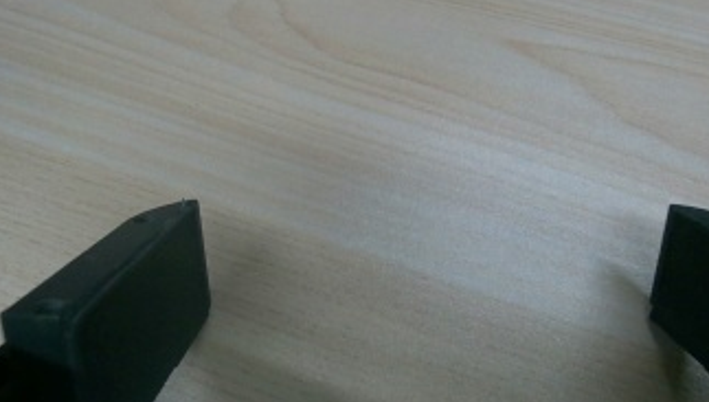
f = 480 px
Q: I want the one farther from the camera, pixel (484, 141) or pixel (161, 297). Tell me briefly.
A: pixel (484, 141)
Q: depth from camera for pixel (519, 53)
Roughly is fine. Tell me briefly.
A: Close to 5 inches.
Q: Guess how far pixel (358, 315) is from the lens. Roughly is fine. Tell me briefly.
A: Depth: 4 inches.
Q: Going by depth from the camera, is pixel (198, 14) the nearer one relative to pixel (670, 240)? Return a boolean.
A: False
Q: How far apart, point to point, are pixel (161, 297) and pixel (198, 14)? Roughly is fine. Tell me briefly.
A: About 4 inches apart.
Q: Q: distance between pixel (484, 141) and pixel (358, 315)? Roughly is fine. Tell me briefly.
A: Approximately 2 inches.
